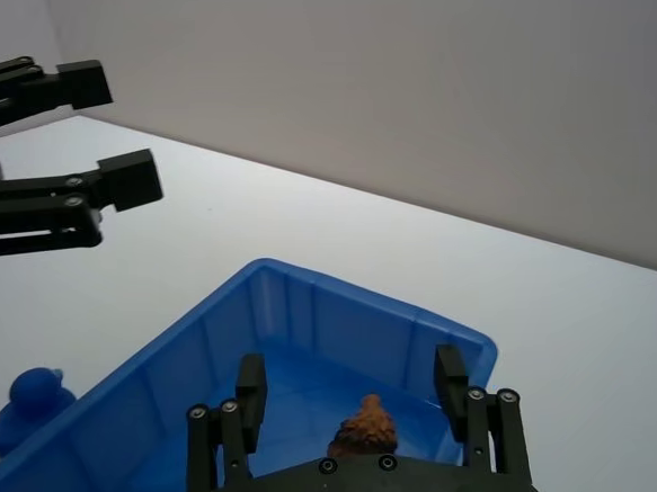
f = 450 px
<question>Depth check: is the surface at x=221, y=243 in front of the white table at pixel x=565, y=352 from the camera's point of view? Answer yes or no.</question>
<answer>no</answer>
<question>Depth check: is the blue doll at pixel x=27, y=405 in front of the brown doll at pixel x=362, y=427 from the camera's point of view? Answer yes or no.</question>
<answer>no</answer>
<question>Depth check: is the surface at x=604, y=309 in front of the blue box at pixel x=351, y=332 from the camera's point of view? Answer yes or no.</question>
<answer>no</answer>
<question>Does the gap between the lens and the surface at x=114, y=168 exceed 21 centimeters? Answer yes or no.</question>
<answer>no</answer>
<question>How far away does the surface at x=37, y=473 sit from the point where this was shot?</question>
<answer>20.7 centimeters</answer>
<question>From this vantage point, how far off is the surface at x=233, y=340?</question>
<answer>31.5 centimeters</answer>
